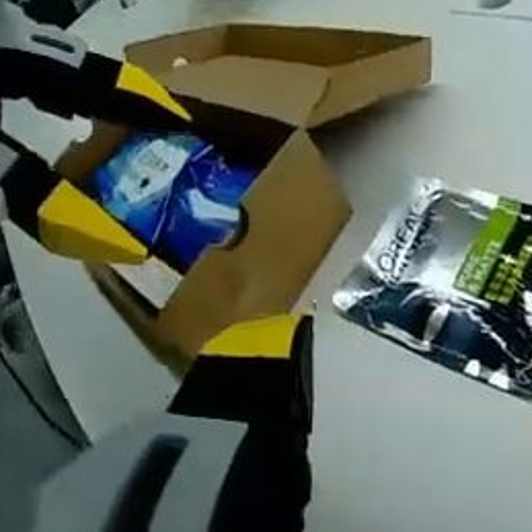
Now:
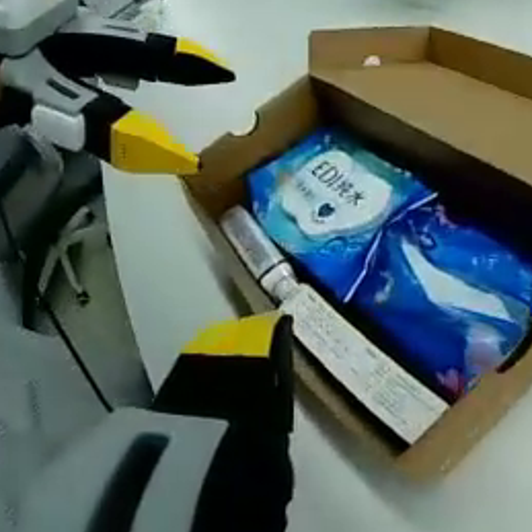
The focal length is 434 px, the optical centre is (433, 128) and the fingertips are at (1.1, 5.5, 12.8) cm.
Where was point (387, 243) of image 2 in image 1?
[176, 191]
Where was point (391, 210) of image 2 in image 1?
[182, 167]
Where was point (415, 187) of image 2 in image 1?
[200, 147]
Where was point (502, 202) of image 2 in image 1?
[268, 145]
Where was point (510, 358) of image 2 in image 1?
[233, 239]
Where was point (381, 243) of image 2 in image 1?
[172, 192]
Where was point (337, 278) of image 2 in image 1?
[147, 226]
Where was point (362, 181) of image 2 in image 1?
[169, 155]
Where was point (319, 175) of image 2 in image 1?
[143, 160]
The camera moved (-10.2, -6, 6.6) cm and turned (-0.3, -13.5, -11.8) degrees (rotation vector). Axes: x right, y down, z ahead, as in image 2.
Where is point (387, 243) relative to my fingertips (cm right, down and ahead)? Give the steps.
In image 1: (176, 191)
Lens distortion: large, but it has little effect on this depth
With the camera's turn undone = (176, 191) rotated by (0.3, 13.5, 11.8) degrees = (293, 144)
Shift in y = 144 - 243 = -99 px
Pixels from centre = 144 - 128 = 16 px
Depth = (focal length · move down - pixels from centre · move ahead) / shift = (434 · (-6) - 16 · 6.6) / (-99) = (-2604 - 105.6) / (-99) = -2709.6 / (-99) = 27.4 cm
Right of the camera ≈ -3.0 cm
Down from the camera ≈ 7.5 cm
Offset = (right, down, depth) - fingertips = (-3.0, 7.5, 27.4) - (1.1, 5.5, 12.8) = (-4.1, 2.0, 14.6) cm
If I closed now, would that point be between the fingertips? no
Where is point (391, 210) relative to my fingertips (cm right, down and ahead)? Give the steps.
In image 1: (182, 167)
Lens distortion: too large to triangulate
Depth by eye ≈ 30.0 cm
Right of the camera ≈ -3.0 cm
Down from the camera ≈ 5.8 cm
Offset = (right, down, depth) - fingertips = (-3.0, 5.8, 30.0) - (1.1, 5.5, 12.8) = (-4.1, 0.3, 17.2) cm
If I closed now, would that point be between the fingertips? no
